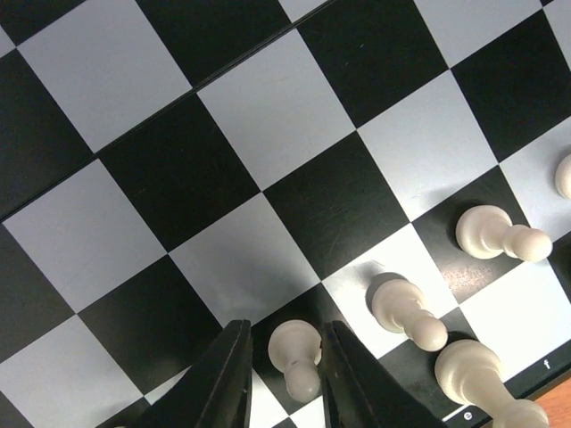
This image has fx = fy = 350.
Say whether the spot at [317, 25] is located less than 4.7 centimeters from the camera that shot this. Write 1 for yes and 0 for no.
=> 0
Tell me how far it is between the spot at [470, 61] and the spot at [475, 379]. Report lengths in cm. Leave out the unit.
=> 9.0
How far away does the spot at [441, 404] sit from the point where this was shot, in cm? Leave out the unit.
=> 11.2
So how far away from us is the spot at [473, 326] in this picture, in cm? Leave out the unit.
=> 10.9
